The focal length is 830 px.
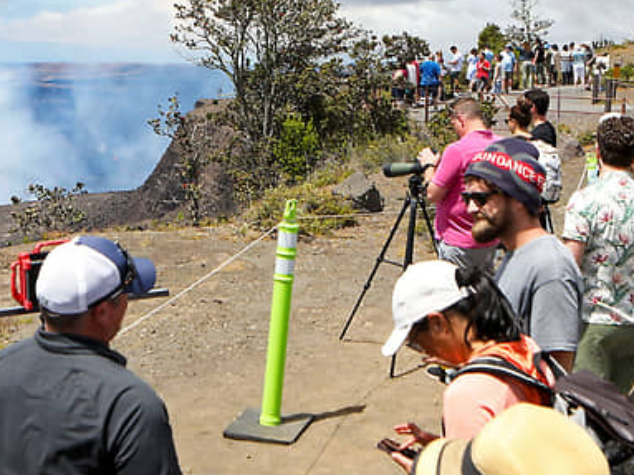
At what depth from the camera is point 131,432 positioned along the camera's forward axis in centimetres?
201

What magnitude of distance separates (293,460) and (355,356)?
190 centimetres

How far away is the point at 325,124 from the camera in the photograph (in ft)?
68.2

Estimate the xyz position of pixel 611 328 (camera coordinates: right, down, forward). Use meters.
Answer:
(1.28, 0.39, 3.94)

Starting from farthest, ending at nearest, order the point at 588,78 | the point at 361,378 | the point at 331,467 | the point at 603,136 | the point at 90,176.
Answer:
1. the point at 90,176
2. the point at 588,78
3. the point at 361,378
4. the point at 331,467
5. the point at 603,136

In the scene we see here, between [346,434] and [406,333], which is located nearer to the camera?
[406,333]

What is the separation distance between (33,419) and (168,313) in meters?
5.87

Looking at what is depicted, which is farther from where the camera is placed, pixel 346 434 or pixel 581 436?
pixel 346 434

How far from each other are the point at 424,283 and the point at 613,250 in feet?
6.00

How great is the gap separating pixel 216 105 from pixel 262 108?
526 cm

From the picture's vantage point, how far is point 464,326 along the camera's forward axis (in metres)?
2.38

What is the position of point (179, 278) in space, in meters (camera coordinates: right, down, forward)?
(-1.63, 0.49, 9.71)

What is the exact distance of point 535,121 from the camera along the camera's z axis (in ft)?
23.1

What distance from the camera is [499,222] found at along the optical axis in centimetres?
320

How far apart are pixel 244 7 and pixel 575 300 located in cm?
1786

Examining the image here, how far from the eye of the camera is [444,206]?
5206mm

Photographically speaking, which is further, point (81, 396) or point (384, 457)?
point (384, 457)

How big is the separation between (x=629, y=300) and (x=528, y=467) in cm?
254

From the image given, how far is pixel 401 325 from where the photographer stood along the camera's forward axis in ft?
7.88

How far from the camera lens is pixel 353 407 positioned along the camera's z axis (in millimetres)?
5619

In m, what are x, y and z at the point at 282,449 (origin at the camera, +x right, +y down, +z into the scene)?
(-0.22, 1.25, 5.03)

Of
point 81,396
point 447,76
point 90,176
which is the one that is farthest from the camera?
point 90,176

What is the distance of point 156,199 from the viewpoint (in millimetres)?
28451
